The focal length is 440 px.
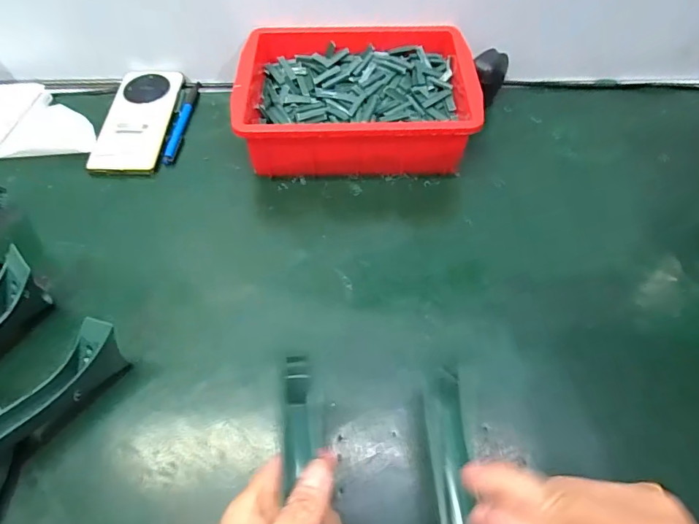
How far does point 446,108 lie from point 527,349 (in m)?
0.28

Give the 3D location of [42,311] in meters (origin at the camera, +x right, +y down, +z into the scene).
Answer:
(-0.264, 0.043, 0.382)

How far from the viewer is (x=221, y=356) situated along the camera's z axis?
0.37 metres

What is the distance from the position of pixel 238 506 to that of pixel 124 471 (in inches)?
4.95

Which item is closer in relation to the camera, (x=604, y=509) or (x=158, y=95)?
(x=604, y=509)

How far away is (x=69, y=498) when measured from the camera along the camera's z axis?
0.31 meters

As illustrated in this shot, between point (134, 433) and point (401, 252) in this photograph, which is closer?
point (134, 433)

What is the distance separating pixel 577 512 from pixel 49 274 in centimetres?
45.1

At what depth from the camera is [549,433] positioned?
1.096ft

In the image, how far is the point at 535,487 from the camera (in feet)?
0.74

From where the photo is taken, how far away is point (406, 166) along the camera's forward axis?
47.6 centimetres

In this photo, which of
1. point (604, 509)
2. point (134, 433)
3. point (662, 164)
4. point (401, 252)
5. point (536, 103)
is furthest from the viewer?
point (536, 103)

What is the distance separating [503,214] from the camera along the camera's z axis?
1.461 feet

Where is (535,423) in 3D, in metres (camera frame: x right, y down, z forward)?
(0.141, 0.123, 0.337)

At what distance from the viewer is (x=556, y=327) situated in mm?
376

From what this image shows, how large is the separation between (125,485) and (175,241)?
0.22 metres

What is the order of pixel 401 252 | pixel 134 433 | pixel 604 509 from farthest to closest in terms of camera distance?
pixel 401 252, pixel 134 433, pixel 604 509

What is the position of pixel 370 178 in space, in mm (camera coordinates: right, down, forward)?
(23, -90, 479)

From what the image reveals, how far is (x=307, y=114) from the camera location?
0.51 m

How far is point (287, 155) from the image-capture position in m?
0.45

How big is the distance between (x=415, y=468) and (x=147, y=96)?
1.661 feet

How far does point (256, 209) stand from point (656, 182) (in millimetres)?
429
